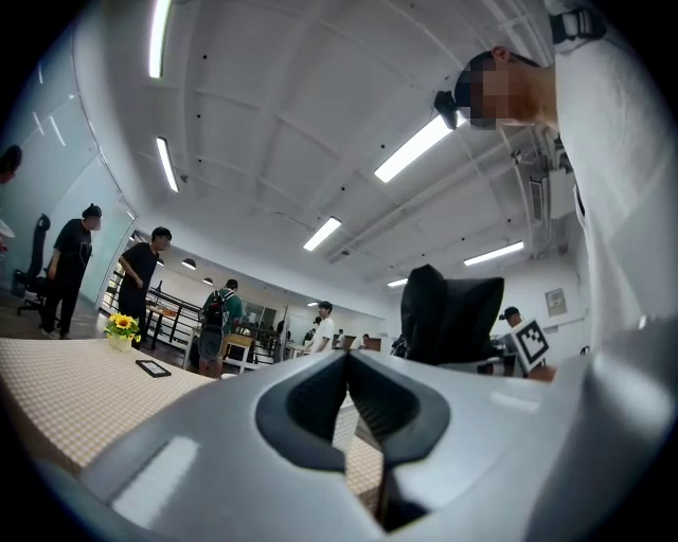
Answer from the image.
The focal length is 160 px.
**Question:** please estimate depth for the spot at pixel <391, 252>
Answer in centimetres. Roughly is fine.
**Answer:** 405cm

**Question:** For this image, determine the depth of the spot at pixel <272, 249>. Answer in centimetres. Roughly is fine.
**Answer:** 402cm

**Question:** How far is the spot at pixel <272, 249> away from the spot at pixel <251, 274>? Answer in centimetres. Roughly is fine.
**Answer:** 88cm

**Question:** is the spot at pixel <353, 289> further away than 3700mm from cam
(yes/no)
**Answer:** yes

